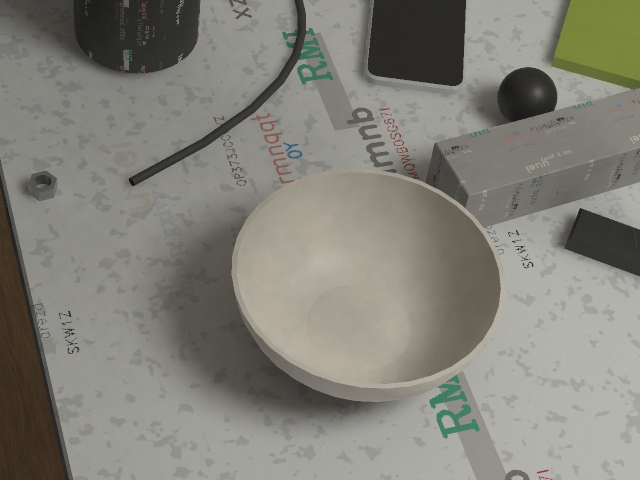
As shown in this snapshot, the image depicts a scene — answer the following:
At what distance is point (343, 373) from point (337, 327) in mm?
33

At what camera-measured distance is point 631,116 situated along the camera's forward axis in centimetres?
98.4

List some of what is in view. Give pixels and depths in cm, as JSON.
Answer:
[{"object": "bowl", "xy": [367, 284], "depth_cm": 92.2}]

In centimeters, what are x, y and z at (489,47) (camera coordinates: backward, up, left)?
(-106.9, 13.5, -11.9)

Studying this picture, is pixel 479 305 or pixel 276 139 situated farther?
pixel 276 139

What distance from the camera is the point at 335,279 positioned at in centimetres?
92.1

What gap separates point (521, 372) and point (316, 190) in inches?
6.40

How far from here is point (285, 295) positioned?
904 millimetres

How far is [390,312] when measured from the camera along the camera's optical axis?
91.0 centimetres

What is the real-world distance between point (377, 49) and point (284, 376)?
0.900 feet

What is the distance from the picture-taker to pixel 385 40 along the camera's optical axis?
105.1cm

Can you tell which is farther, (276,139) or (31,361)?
(31,361)

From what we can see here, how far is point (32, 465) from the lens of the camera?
1893 millimetres

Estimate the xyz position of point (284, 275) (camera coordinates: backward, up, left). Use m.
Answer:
(-0.908, -0.021, 0.021)

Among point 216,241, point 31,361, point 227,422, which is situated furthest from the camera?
point 31,361

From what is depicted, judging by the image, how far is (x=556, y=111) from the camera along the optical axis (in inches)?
38.60

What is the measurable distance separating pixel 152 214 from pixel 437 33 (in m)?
0.25

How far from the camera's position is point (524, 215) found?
3.191 ft
